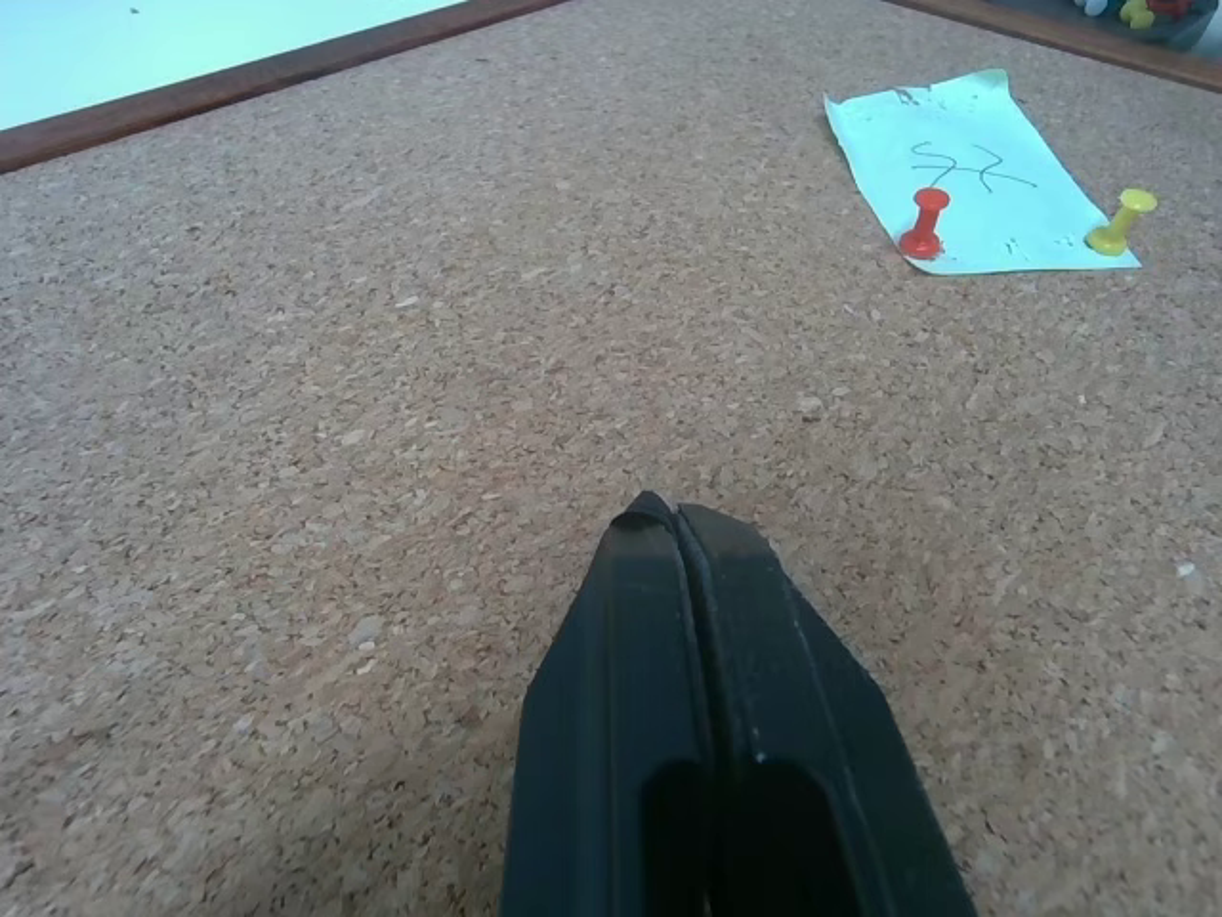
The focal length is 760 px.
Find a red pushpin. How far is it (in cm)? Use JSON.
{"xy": [927, 218], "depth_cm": 15.3}
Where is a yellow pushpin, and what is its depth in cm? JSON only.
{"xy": [1125, 218], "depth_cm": 15.6}
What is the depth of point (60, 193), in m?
0.167
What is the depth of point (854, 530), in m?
0.112
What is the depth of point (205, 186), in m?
0.171
